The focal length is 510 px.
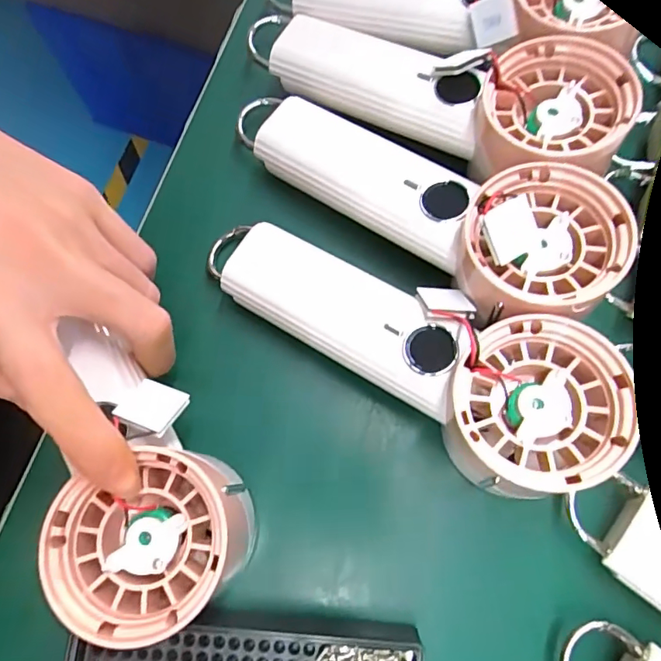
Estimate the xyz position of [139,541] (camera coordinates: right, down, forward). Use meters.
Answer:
(-0.068, 0.075, 0.181)

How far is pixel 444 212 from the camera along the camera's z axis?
0.724 ft

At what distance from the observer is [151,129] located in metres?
1.138

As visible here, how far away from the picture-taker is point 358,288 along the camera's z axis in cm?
22.4

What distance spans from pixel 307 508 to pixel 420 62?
22.6cm

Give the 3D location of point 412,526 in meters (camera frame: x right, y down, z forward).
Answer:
(0.038, 0.090, 0.233)

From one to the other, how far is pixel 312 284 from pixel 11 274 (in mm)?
114

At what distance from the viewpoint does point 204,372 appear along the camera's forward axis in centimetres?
24.7

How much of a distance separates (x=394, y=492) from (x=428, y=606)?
0.050m

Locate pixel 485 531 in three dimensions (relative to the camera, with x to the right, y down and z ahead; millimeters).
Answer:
(69, 90, 227)

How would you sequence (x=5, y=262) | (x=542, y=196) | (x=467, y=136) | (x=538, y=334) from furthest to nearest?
(x=467, y=136), (x=542, y=196), (x=538, y=334), (x=5, y=262)

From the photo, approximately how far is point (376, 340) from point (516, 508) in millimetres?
99

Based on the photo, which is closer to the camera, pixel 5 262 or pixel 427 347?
pixel 5 262

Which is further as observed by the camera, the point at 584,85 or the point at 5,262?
the point at 584,85

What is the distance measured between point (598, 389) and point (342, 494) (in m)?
0.120

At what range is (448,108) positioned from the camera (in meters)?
0.243

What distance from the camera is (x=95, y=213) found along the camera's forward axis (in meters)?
0.205

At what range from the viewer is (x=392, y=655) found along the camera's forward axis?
0.193m

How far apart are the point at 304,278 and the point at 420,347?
6.1 centimetres

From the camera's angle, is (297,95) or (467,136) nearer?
(467,136)

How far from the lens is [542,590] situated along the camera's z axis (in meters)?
0.216

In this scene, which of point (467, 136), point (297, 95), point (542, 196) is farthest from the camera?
point (297, 95)

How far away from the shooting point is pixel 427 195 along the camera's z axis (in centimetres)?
22.6
